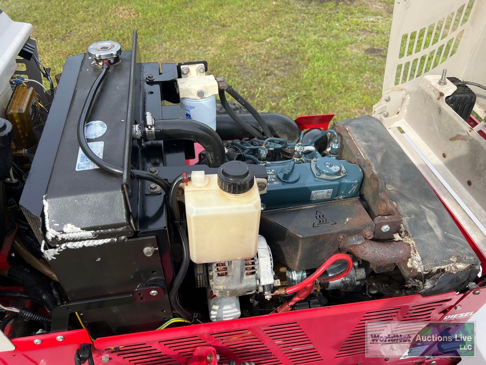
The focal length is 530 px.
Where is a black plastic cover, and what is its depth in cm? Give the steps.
Pixel: (461, 98)
Edges: (455, 77), (467, 120)
Size in pixels = sqrt((467 - 455)**2 + (120 - 77)**2) = 45 px
Actual size ~ 11.6 cm
Depth = focal length * actual size / size in pixels = 530 * 11.6 / 45 = 136.6 cm
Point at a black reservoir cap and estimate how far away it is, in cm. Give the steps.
Pixel: (235, 177)
Edges: (217, 174), (254, 180)
Size in pixels = sqrt((254 - 217)**2 + (180 - 174)**2) = 37 px
Actual size ~ 6.0 cm
Depth = focal length * actual size / size in pixels = 530 * 6.0 / 37 = 85.9 cm
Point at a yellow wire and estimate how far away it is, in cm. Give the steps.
Pixel: (173, 321)
Edges: (157, 328), (189, 320)
Size in pixels = sqrt((189 - 157)**2 + (328 - 320)**2) = 33 px
Actual size ~ 6.5 cm
Depth = focal length * actual size / size in pixels = 530 * 6.5 / 33 = 104.4 cm
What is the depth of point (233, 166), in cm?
88.0
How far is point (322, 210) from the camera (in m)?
1.081
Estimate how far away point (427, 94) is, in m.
1.348
